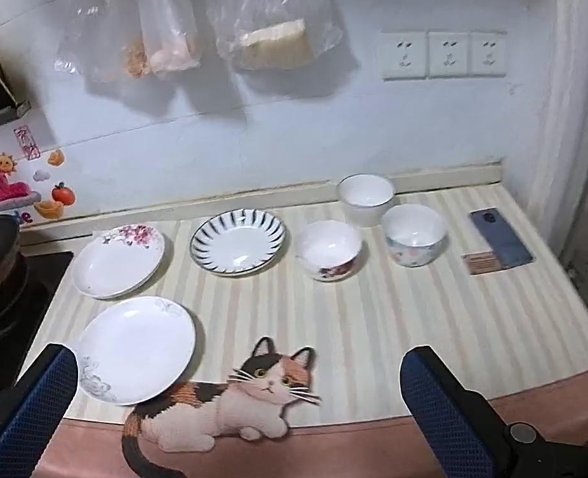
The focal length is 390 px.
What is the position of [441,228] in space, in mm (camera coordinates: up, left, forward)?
(18, -259, 661)

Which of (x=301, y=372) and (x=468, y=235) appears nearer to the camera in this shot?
(x=301, y=372)

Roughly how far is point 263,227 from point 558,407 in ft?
2.008

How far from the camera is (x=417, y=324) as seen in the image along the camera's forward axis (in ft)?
1.860

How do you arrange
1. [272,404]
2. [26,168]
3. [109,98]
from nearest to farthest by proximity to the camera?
[272,404] < [109,98] < [26,168]

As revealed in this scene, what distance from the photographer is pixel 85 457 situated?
17.12 inches

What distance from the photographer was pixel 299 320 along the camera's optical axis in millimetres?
599

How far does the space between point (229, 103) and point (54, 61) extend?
0.346 meters

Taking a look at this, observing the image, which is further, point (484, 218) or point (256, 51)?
point (484, 218)

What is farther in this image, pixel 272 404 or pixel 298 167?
pixel 298 167

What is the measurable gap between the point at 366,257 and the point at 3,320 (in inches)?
27.47

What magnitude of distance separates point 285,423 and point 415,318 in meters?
0.249

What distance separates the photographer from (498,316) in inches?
21.80

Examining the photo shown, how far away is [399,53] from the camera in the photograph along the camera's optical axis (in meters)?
0.629

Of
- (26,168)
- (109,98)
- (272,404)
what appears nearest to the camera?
(272,404)

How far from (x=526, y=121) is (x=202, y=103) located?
67.7cm

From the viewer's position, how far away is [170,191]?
0.794 meters

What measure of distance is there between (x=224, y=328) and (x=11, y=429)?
54.3 cm

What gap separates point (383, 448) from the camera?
0.432 metres

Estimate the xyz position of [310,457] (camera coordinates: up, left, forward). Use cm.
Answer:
(-26.8, -2.7, 43.3)

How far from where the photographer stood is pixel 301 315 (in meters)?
0.605

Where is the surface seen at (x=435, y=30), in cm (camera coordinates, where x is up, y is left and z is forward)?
(36.4, -26.4, 60.0)

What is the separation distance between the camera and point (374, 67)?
0.647 m
